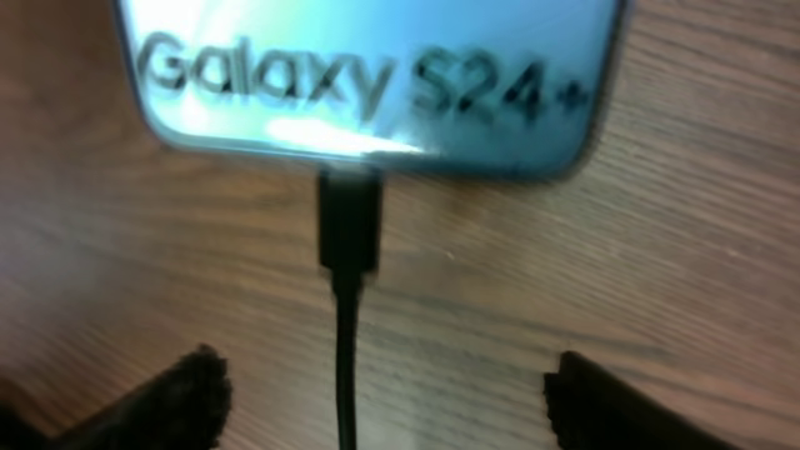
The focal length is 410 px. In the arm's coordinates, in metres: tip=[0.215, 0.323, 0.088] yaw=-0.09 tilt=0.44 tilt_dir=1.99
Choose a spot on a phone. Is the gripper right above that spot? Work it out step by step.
Phone: at (451, 86)
Where the gripper would land: (443, 289)
Gap right in the picture: about 0.016 m
Gap up in the picture: about 0.056 m
Picture right, in the arm's axes = (cos(yaw), sin(yaw)) = (cos(-0.09), sin(-0.09)) = (0.996, -0.090)
Picture up, in the arm's axes = (-sin(yaw), cos(yaw)) = (0.090, 0.996)
Move = gap right * picture right + gap up * picture up = 0.016 * (0.996, -0.090) + 0.056 * (0.090, 0.996) = (0.021, 0.054) m
New position = tip + move = (0.215, 0.323) + (0.021, 0.054) = (0.236, 0.377) m
Length of the move = sqrt(0.021^2 + 0.054^2) = 0.058 m
Lined up (within 0.02 m)? 0.058 >= 0.02, so no
